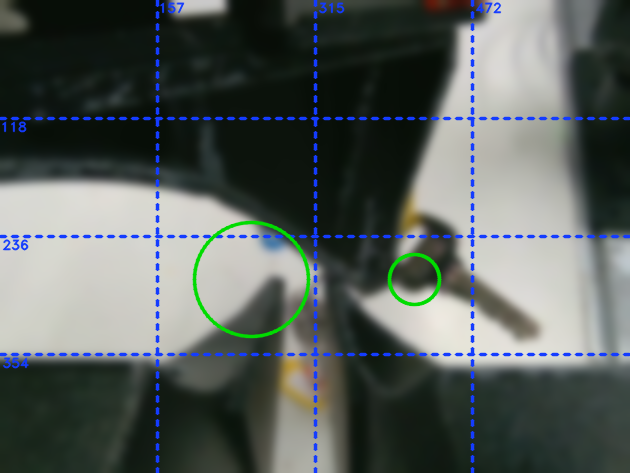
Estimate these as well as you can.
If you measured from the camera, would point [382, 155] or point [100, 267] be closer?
point [382, 155]
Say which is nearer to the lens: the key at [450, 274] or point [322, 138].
point [322, 138]
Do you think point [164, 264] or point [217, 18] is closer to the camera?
point [217, 18]
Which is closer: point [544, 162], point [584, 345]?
point [584, 345]
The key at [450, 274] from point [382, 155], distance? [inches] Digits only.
1.7
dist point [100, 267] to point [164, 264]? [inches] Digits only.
2.5
